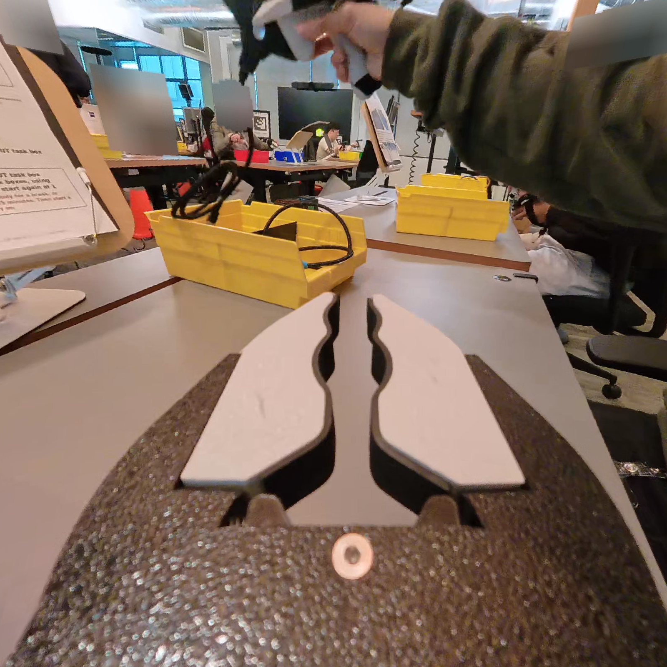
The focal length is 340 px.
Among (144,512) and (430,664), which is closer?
(430,664)

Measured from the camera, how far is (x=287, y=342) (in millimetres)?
100

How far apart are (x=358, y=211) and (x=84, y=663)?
3.995ft

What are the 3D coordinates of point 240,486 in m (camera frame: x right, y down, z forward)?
(-0.017, 0.028, 0.064)

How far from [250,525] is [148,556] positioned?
15mm

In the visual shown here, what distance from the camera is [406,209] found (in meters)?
0.854

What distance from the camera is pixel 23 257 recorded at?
34.3cm

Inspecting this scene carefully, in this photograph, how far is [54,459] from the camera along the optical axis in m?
0.261

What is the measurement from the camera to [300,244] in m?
0.661

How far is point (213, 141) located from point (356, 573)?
4.415 metres

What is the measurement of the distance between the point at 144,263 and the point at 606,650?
2.377ft

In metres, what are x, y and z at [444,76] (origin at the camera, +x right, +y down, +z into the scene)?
(0.122, -0.280, 0.349)

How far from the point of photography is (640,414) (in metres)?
0.354

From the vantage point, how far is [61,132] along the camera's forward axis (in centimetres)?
40.2

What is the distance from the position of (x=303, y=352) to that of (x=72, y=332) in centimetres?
43.7

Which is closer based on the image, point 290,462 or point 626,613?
point 626,613

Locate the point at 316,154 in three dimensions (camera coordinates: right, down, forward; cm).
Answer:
(-19.8, -233.1, 430.5)

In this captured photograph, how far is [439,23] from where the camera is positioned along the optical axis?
32.8 cm

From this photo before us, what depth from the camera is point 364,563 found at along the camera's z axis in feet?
0.168

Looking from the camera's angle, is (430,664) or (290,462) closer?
(430,664)

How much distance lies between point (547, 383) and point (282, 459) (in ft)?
1.224
